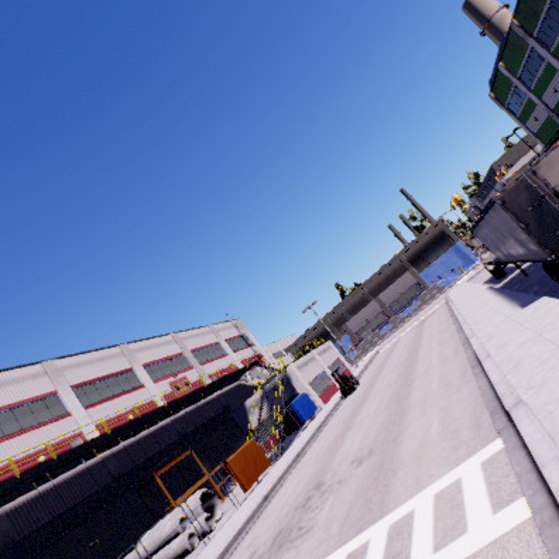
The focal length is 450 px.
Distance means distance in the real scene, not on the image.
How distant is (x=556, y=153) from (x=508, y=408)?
9618 millimetres

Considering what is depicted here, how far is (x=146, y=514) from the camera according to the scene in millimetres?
29455

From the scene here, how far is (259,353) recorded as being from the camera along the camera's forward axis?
197 feet

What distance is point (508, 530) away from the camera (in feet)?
18.8

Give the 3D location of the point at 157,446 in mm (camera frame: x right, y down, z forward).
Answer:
(-9109, 12486, 34520)

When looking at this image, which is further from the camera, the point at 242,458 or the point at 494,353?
the point at 242,458

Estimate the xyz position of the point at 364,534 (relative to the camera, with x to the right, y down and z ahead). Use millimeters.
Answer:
(1699, 5018, 9054)

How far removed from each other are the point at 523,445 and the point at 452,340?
1600cm

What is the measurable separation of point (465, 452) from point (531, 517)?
11.1 ft

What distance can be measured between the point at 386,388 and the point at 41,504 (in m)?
19.6

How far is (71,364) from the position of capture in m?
33.5

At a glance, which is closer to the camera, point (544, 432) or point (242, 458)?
point (544, 432)

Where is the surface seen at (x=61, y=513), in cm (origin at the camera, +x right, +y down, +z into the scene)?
(-1128, 1208, 2411)

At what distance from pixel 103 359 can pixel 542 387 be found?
34.3 meters

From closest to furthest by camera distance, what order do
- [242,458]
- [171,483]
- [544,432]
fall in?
[544,432] → [242,458] → [171,483]

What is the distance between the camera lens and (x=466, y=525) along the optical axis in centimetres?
657

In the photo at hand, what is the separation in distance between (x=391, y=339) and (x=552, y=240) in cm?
5090

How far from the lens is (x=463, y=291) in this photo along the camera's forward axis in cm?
4139

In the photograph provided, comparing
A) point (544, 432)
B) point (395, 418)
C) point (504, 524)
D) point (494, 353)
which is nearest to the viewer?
point (504, 524)

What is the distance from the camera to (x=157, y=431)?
35.7m

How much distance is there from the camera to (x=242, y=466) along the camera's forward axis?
1011 inches

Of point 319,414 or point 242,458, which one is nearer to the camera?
point 242,458

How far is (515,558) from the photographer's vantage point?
5194 millimetres
